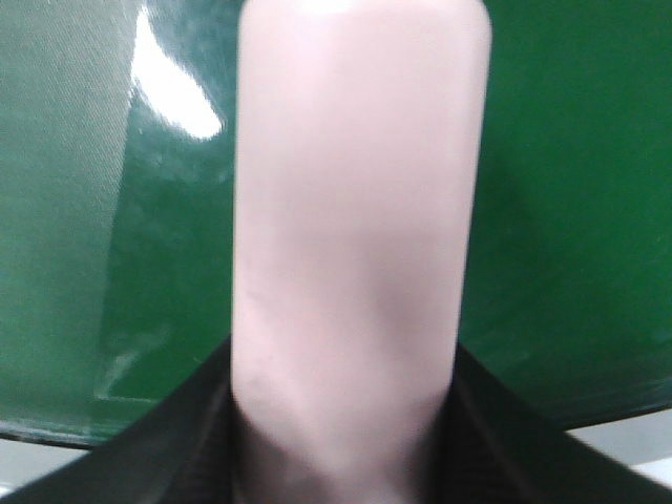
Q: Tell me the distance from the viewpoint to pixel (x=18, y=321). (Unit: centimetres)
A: Approximately 25.3 centimeters
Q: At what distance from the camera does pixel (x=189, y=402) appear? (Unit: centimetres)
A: Approximately 8.5 centimeters
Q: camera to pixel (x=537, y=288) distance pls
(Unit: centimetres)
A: Approximately 25.6 centimeters
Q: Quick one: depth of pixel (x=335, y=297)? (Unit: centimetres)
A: Approximately 8.6 centimeters
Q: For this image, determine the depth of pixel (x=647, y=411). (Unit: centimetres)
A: Approximately 24.9 centimeters
